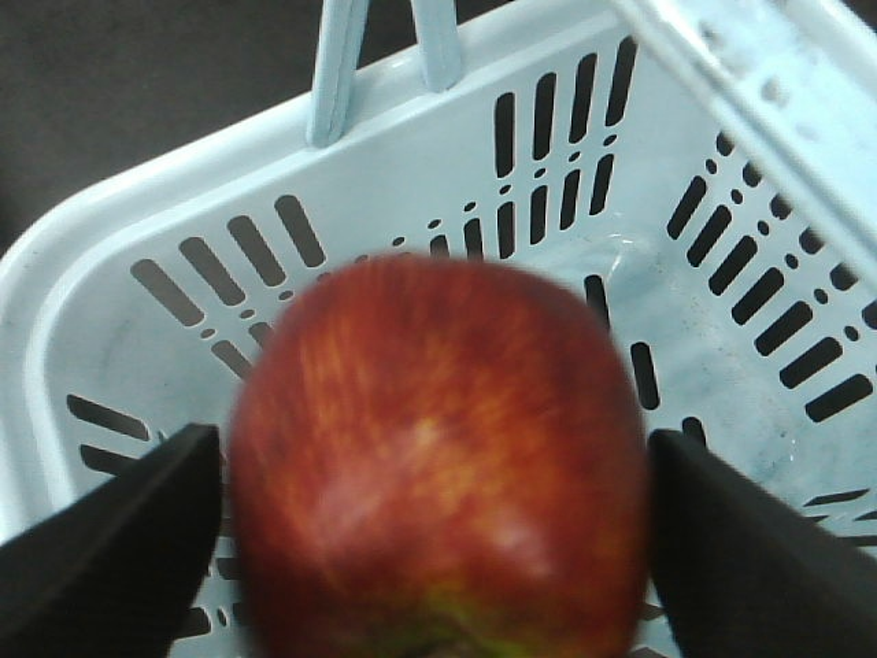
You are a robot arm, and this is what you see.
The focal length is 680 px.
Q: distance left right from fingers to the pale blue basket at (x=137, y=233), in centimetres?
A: left: 8.6 centimetres
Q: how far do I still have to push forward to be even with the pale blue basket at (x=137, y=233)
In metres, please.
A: 0.089 metres
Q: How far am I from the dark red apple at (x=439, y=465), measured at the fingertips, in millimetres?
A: 29 millimetres
